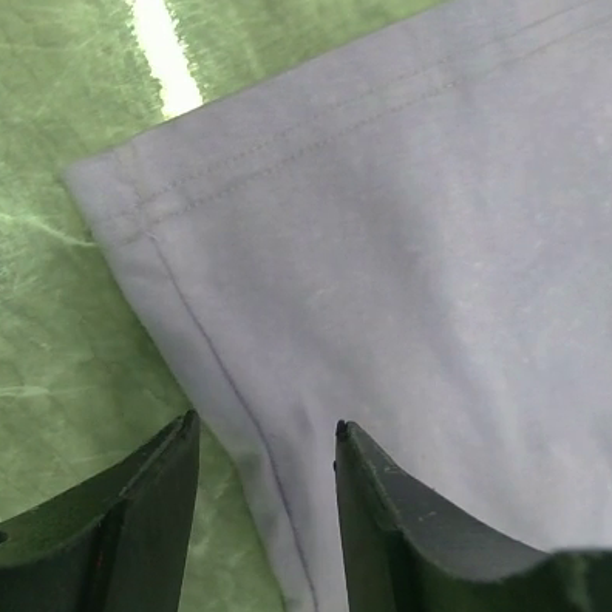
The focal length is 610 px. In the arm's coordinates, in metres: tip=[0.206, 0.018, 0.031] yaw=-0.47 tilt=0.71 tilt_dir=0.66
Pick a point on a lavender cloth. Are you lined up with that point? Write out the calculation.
Lavender cloth: pixel (482, 235)
Going straight down, the gripper lands at: (240, 401)
Offset right in the image ≈ 0.073 m
Offset up in the image ≈ 0.046 m
Image right, in the arm's axes = (cos(yaw), sin(yaw)) = (cos(-0.47), sin(-0.47)) = (0.892, -0.453)
Image up, in the arm's axes = (-sin(yaw), cos(yaw)) = (0.453, 0.892)
Move = offset right × image right + offset up × image up = 0.073 × (0.892, -0.453) + 0.046 × (0.453, 0.892) = (0.086, 0.008) m
Goal = tip + move = (0.206, 0.018) + (0.086, 0.008) = (0.292, 0.026) m
Length of the move = √(0.086² + 0.008²) = 0.086 m
Lined up (within 0.02 m)? 0.086 ≥ 0.02, so no
